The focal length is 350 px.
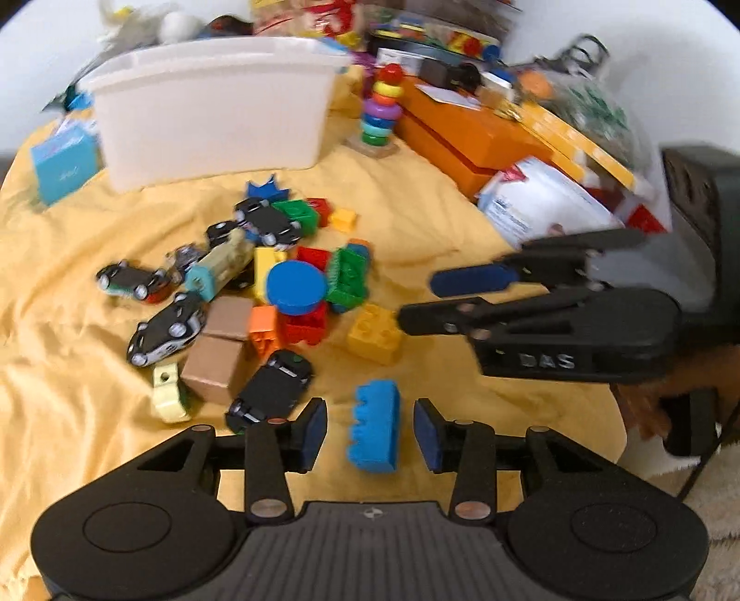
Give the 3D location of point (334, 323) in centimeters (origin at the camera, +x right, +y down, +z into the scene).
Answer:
(-2.5, -0.4, 24.2)

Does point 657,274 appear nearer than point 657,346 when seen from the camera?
No

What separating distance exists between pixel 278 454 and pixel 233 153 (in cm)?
33.8

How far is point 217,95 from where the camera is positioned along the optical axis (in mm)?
245

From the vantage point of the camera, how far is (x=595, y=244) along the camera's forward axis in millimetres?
162

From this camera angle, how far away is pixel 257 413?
0.177 meters

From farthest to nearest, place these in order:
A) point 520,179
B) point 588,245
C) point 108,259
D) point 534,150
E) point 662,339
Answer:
point 534,150, point 520,179, point 108,259, point 588,245, point 662,339

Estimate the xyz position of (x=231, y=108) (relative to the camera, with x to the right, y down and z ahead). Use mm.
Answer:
(-133, -214, 265)

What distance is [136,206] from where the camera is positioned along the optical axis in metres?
0.267

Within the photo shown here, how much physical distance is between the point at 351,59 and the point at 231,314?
27.4 centimetres

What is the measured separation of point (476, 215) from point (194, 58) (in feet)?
1.084

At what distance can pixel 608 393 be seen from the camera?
261 mm

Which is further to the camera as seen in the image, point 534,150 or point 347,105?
point 347,105

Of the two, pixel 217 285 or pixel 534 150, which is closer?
pixel 217 285

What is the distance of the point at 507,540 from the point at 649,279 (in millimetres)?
131

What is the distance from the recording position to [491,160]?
14.38 inches

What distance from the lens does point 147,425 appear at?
0.160m

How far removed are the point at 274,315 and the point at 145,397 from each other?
0.096 m

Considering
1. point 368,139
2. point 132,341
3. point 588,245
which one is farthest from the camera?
point 368,139

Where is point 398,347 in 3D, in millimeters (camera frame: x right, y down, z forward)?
(19, 12, 228)

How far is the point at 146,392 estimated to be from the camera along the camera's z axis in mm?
173

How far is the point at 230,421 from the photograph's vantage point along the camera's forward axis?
16.7cm

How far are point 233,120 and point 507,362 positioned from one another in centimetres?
32.6
